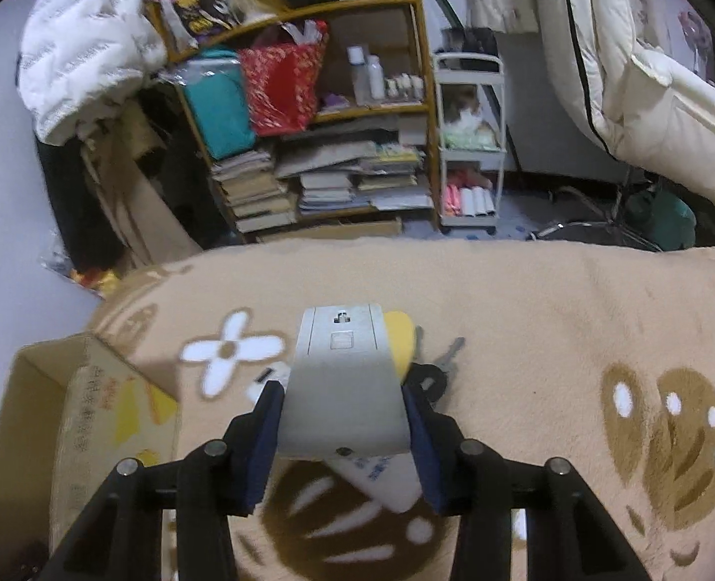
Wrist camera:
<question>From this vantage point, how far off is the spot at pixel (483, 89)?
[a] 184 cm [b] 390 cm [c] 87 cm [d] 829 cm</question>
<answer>[c] 87 cm</answer>
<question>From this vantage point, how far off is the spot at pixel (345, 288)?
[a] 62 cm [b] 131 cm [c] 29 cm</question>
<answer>[c] 29 cm</answer>
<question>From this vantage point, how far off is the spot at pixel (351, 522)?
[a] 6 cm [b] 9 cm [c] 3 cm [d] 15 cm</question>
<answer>[d] 15 cm</answer>
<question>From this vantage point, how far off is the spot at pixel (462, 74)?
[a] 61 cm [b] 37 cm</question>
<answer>[a] 61 cm</answer>
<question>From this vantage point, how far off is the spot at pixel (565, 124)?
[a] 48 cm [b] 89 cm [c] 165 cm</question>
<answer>[b] 89 cm</answer>
